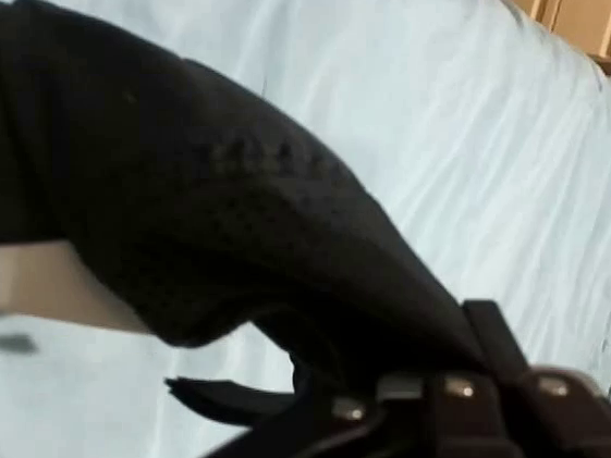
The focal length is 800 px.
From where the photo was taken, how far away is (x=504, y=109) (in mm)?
705

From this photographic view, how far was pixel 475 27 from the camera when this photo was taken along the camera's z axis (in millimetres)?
643

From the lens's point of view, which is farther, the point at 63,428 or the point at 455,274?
the point at 455,274

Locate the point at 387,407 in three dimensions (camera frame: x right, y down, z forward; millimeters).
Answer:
(13, 29, 126)

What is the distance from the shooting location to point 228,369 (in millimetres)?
505

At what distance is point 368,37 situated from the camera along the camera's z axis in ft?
1.771

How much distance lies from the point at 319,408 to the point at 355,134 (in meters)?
0.446

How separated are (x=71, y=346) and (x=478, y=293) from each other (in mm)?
438

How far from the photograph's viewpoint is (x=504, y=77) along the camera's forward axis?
2.274ft

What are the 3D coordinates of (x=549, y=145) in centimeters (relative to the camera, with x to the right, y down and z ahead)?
(24.2, -8.3, 79.6)

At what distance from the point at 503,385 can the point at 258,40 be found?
14.36 inches

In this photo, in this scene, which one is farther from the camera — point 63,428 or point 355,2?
point 355,2

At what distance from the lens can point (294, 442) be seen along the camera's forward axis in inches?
4.30

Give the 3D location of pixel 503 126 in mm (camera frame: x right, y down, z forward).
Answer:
(176, -90, 712)

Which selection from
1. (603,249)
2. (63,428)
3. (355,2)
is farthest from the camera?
(603,249)

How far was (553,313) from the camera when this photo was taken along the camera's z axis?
919 millimetres

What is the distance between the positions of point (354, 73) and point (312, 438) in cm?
44.7

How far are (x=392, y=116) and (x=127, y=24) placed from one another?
234mm

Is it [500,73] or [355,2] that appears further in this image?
[500,73]

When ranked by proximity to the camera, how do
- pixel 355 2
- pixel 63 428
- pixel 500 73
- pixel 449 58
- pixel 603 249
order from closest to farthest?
1. pixel 63 428
2. pixel 355 2
3. pixel 449 58
4. pixel 500 73
5. pixel 603 249

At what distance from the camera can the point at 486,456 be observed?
9.9cm

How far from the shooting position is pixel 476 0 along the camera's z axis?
25.57 inches

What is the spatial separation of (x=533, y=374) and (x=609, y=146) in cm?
86.6
